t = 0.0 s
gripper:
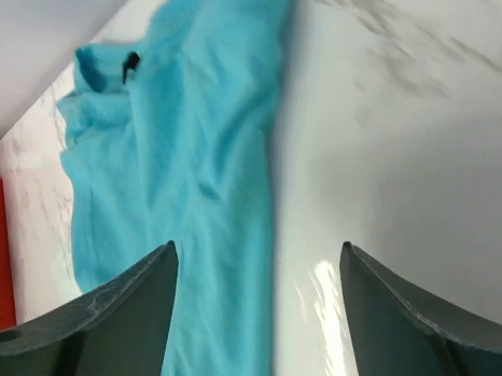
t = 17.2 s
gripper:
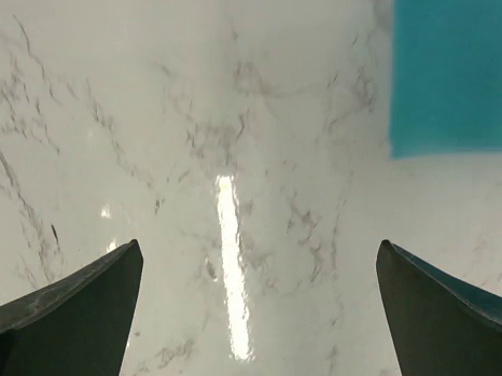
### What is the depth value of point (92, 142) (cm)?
28.9

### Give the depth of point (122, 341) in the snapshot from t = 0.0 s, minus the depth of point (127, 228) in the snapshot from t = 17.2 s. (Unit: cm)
-19.8

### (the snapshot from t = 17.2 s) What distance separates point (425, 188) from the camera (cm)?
22.2

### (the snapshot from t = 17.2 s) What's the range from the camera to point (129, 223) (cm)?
28.9

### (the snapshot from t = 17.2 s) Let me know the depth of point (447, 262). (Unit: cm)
22.4

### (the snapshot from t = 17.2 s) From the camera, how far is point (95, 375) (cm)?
10.9

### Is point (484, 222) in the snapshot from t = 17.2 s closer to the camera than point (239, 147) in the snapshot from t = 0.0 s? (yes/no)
no

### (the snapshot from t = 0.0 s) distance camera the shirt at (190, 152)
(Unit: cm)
20.7

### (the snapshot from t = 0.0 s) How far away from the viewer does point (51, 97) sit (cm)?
41.8

